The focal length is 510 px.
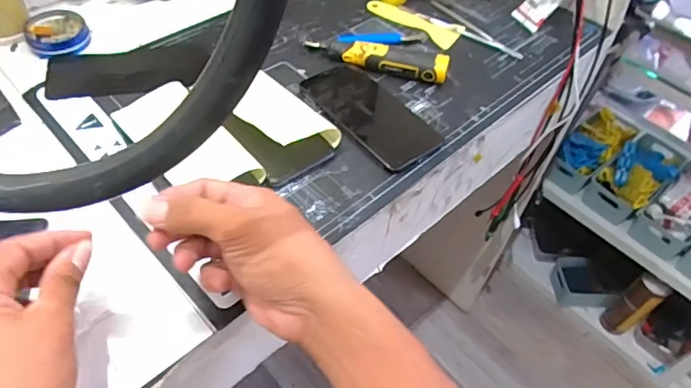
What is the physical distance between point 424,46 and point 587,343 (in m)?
0.959

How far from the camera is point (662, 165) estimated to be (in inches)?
41.12

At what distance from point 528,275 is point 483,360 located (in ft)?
0.850

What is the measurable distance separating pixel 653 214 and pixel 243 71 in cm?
102.8

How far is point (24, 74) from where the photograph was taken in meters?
0.517

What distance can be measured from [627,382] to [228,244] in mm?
1211

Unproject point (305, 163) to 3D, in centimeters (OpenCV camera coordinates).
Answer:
(-3.6, -2.8, 46.4)

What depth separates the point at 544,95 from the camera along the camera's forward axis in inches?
22.65

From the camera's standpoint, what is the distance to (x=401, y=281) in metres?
1.264

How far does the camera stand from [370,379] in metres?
0.300

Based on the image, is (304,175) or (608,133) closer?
(304,175)

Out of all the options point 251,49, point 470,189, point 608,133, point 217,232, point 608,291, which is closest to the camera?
point 251,49

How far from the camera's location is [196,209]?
0.295m

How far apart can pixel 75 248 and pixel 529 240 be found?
47.27 inches

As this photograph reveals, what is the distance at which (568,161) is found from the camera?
1045 millimetres

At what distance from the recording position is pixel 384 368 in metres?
0.298

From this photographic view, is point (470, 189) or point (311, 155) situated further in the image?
point (470, 189)

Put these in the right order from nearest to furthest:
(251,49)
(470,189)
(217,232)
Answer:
(251,49) → (217,232) → (470,189)

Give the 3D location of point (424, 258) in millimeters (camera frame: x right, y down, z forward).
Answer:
(193, 157, 1241)

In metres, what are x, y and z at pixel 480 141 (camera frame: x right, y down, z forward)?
(0.138, -0.054, 0.520)

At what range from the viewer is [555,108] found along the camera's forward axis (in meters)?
0.617

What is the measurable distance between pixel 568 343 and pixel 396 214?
94.9 centimetres
